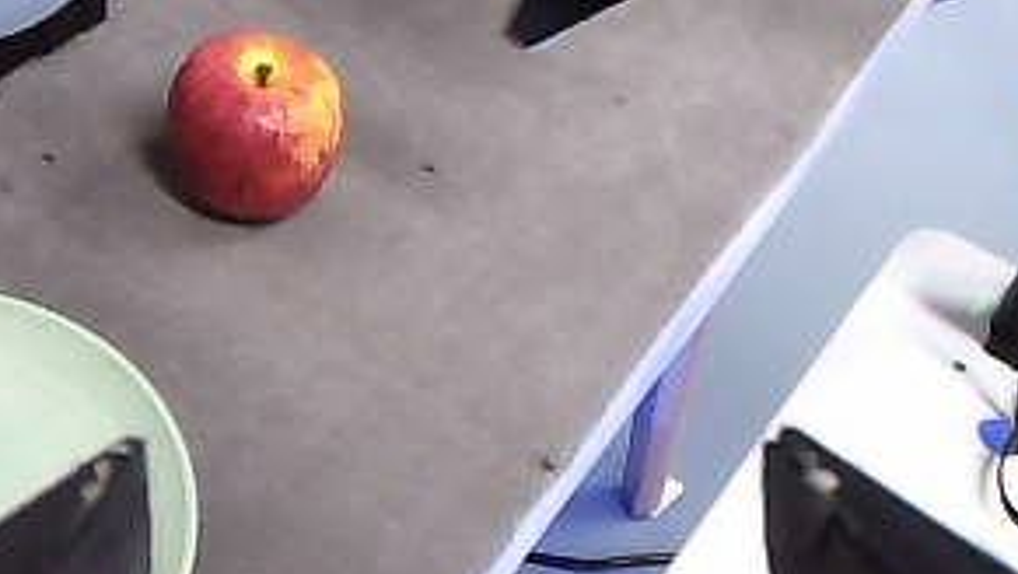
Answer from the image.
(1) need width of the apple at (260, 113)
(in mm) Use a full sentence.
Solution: The estimated width of the apple at (260, 113) is 70mm.
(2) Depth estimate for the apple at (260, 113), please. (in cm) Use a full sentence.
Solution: Relative to the camera, the apple at (260, 113) sits at a depth of 62cm.
